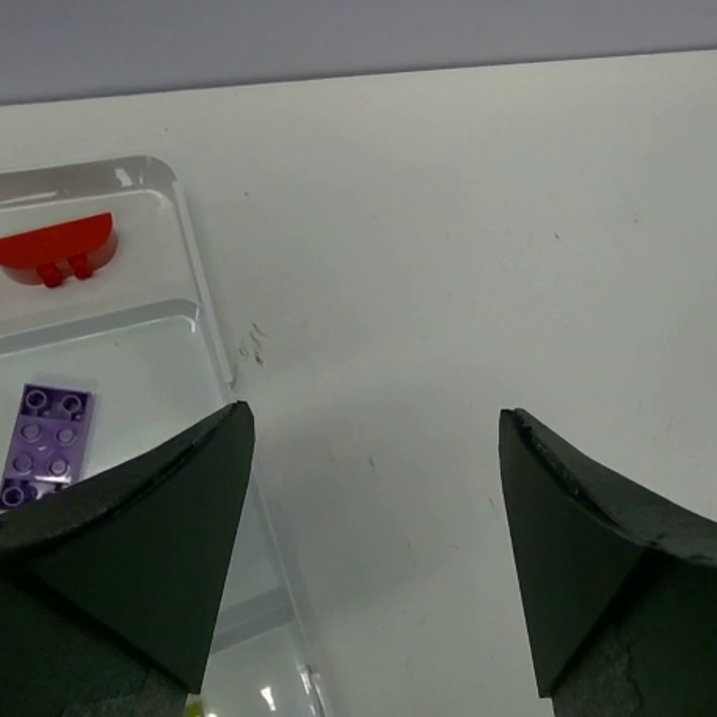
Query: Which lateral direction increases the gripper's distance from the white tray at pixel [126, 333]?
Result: right
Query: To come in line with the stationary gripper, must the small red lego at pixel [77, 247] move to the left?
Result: no
